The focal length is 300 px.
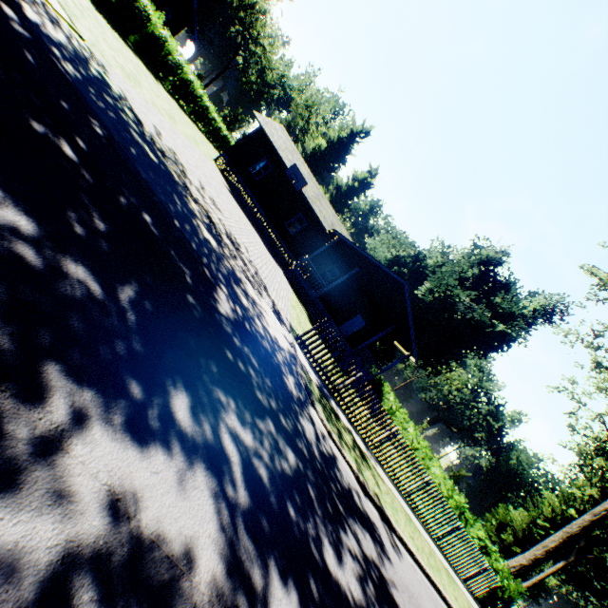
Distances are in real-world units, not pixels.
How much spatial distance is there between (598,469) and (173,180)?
5168 cm

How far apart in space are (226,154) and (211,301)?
72.8 feet

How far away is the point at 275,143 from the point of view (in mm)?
23016

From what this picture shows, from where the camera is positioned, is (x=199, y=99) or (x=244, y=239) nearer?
(x=244, y=239)

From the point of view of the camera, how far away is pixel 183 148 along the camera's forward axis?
43.4ft

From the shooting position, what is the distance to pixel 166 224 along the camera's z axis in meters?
5.57

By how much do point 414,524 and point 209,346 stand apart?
9.89 meters

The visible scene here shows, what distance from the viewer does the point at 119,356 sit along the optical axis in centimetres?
260

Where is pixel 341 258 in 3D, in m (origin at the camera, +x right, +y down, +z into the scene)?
(3.17, -3.81, 25.69)

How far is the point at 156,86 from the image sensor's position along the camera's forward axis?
17766mm

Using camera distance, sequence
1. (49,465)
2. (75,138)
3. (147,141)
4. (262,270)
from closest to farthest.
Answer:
(49,465) < (75,138) < (147,141) < (262,270)

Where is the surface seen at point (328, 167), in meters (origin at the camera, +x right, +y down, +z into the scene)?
(4.41, -24.79, 55.28)

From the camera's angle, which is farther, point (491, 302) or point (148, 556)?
point (491, 302)

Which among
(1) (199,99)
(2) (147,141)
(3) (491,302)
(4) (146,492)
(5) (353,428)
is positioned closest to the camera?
(4) (146,492)

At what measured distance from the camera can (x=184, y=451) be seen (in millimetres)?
2641

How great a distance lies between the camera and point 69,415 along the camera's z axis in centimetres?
193

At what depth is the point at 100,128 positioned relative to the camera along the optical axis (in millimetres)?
5363

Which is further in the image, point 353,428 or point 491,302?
point 491,302

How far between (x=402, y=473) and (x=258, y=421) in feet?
30.9

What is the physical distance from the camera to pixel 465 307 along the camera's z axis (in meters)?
32.8

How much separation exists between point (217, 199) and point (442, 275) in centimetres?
2667

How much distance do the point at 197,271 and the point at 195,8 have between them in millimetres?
32207

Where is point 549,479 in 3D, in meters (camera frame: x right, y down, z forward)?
(55.44, 39.57, 68.62)
